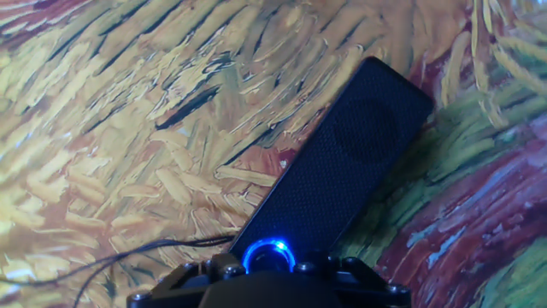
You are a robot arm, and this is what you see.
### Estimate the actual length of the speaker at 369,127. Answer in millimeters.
148 millimeters

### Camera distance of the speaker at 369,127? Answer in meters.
0.261 meters

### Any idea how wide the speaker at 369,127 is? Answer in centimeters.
5.8 centimeters

